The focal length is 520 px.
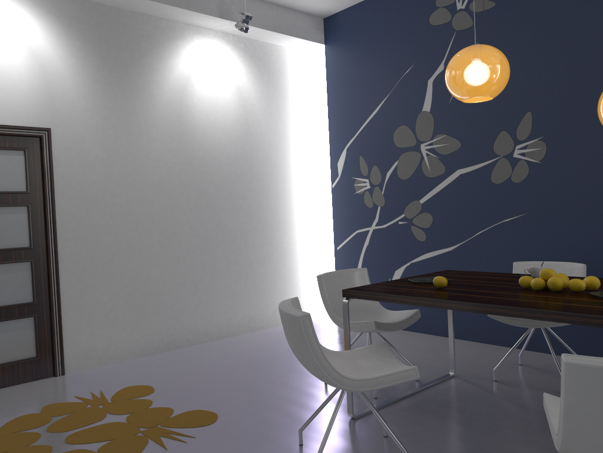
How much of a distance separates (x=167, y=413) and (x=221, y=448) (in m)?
0.70

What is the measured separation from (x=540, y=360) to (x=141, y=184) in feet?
12.3

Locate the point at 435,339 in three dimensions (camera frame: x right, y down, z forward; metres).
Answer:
(1.27, 1.07, 4.97)

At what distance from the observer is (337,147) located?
5983mm

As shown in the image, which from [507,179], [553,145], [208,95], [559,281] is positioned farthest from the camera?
[208,95]

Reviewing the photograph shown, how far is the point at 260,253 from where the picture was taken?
5768mm

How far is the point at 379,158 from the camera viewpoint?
18.2ft

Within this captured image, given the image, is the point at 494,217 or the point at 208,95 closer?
the point at 494,217

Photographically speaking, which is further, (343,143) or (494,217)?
(343,143)

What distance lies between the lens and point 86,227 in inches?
178

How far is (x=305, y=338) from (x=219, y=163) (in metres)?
3.42

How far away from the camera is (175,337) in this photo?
16.6 feet

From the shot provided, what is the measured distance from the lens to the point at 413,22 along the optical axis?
5.13 metres

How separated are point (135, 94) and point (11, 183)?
135 cm

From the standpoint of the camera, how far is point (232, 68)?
18.2 feet

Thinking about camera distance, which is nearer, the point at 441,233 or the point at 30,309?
the point at 30,309

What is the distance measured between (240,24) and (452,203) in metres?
2.61

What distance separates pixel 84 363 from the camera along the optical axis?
449 centimetres

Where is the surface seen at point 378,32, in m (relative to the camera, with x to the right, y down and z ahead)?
(0.80, -2.02, 5.46)

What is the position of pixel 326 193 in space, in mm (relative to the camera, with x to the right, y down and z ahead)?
(310, -412, 6460)

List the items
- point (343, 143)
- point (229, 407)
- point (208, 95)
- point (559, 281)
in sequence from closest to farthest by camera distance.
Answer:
point (559, 281)
point (229, 407)
point (208, 95)
point (343, 143)

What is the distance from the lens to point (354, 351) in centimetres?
283

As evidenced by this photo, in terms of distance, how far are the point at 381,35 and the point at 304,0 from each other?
0.90 meters
